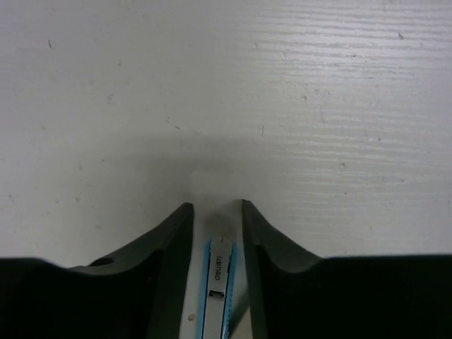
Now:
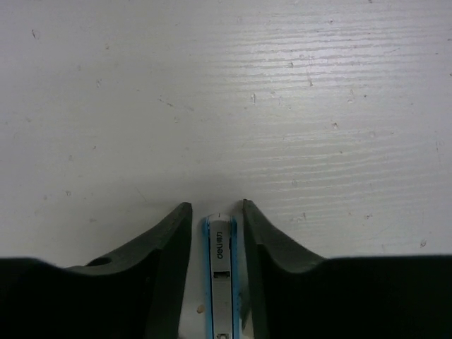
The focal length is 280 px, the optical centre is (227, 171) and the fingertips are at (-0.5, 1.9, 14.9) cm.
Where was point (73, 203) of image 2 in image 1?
[82, 210]
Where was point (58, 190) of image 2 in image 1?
[68, 196]
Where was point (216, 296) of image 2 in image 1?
[209, 313]
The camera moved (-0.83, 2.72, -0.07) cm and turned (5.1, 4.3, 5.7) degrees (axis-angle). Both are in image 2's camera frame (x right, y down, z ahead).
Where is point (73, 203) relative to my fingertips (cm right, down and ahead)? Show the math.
In image 1: (82, 210)
Lens distortion: small
Corrected for the turn = (82, 210) rotated by (-5.1, -4.3, -5.7) degrees = (57, 254)
Disparity in y = 254 - 203 = 51 px
Pixels from centre = 254 - 171 = 83 px
Depth = (focal length * move down - pixels from centre * move ahead) / disparity = (280 * 2.72 - 83 * (-0.07)) / 51 = (761.6 - (-5.81)) / 51 = 767.41 / 51 = 15.0 cm
Right of the camera = (x - centre x) * depth / focal length = (73 - 227) * 15.0 / 280 = -8.2 cm
Down from the camera = (y - centre y) * depth / focal length = (203 - 171) * 15.0 / 280 = 1.7 cm
From the fingertips = (right, down, depth) - fingertips = (-8.2, 1.7, 15.0) - (-0.5, 1.9, 14.9) = (-7.7, -0.2, 0.1) cm
Between the fingers? no
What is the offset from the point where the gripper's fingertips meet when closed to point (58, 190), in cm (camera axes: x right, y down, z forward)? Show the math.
In image 1: (68, 196)
Lens distortion: small
Corrected for the turn = (68, 196) rotated by (-5.1, -4.3, -5.7) degrees = (41, 241)
Disparity in y = 241 - 190 = 51 px
Pixels from centre = 241 - 171 = 70 px
Depth = (focal length * move down - pixels from centre * move ahead) / disparity = (280 * 2.72 - 70 * (-0.07)) / 51 = (761.6 - (-4.9)) / 51 = 766.5 / 51 = 15.0 cm
Right of the camera = (x - centre x) * depth / focal length = (58 - 227) * 15.0 / 280 = -9.1 cm
Down from the camera = (y - centre y) * depth / focal length = (190 - 171) * 15.0 / 280 = 1.0 cm
From the fingertips = (right, down, depth) - fingertips = (-9.1, 1.0, 15.0) - (-0.5, 1.9, 14.9) = (-8.6, -0.9, 0.1) cm
Between the fingers? no
